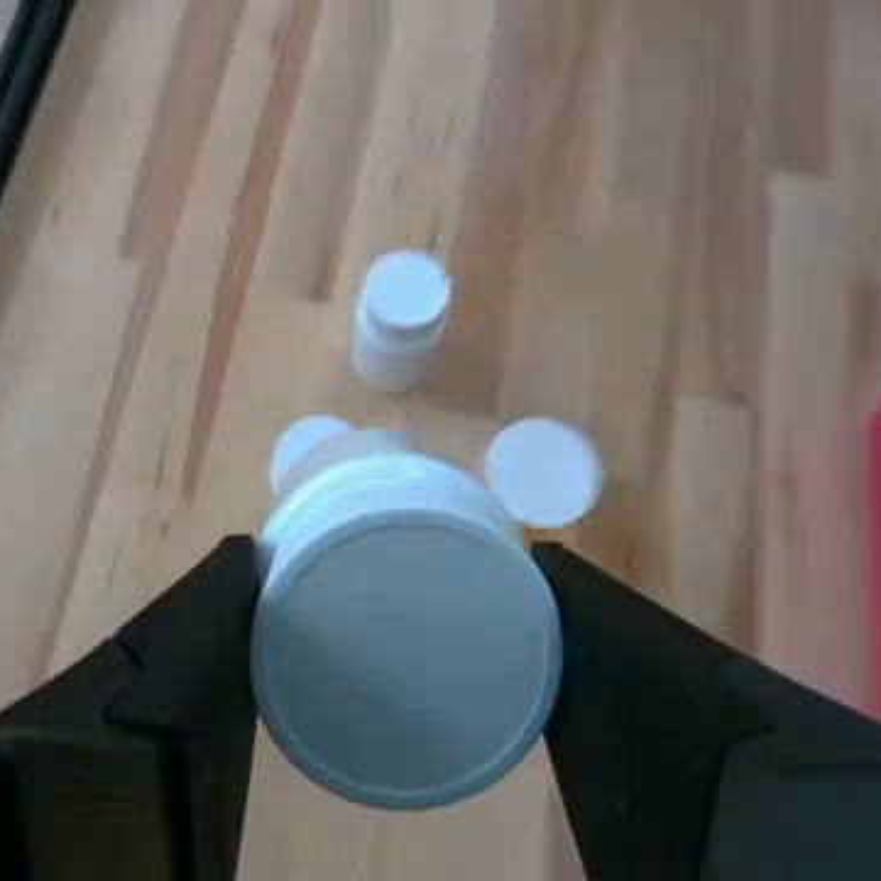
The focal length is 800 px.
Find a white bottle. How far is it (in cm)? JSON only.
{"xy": [407, 289], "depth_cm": 33.0}
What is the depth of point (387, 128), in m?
0.441
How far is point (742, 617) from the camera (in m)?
0.360
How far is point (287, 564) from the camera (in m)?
0.089
